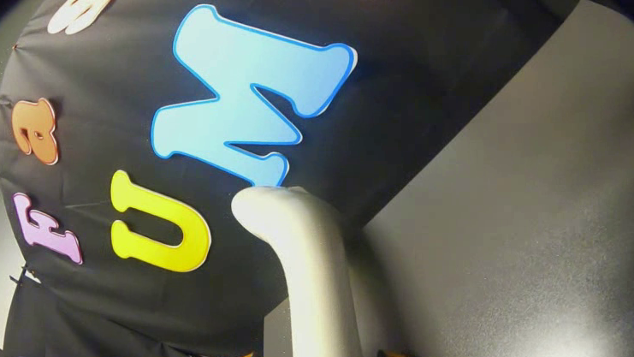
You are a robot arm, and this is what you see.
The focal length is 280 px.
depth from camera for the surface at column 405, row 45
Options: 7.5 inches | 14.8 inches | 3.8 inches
14.8 inches
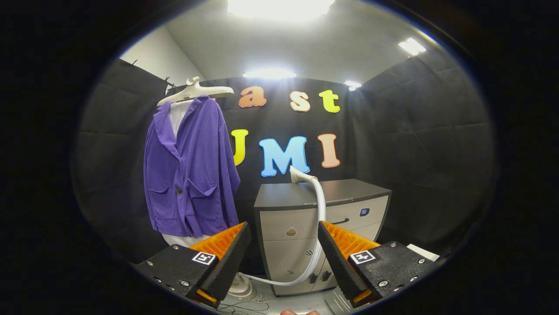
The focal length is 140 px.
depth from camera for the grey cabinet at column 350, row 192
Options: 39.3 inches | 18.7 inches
18.7 inches
